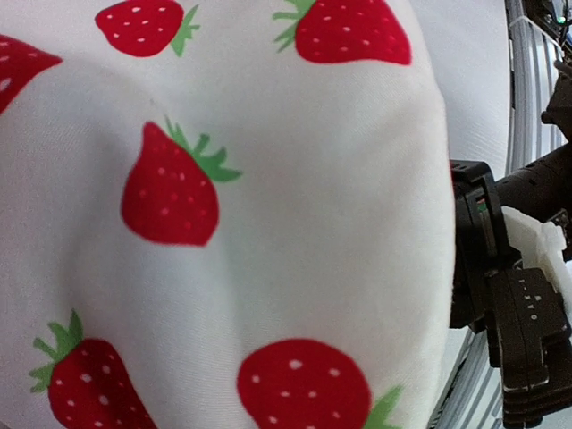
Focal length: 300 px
The camera sees pixel [493, 411] at a depth of 8.9in.
As far as I can tell, pixel [529, 180] is 5.2in from the camera.
The segment joining pixel [463, 408] and pixel [493, 411] has a length of 2.1in.
Between pixel [480, 204] and pixel [483, 148], the greater distance from the camera belongs to pixel [483, 148].
Seen from the camera, pixel [430, 52] lies at a depth of 9.5in.
Pixel [510, 396] is at a depth of 2.1in.
The straight-line distance between pixel [480, 204] and pixel [529, 180] is 2.2in.
The depth at pixel [463, 408] is 8.9in.
